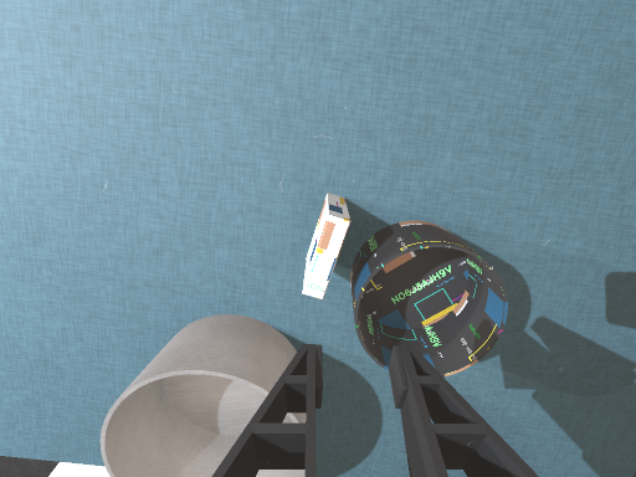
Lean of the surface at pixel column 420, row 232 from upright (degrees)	2°
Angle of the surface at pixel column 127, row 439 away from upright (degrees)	5°
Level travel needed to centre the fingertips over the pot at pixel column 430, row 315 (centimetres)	8.7 cm
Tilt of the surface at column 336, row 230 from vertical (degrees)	90°
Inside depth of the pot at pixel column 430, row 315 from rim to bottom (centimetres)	6.2 cm
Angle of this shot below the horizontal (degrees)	72°
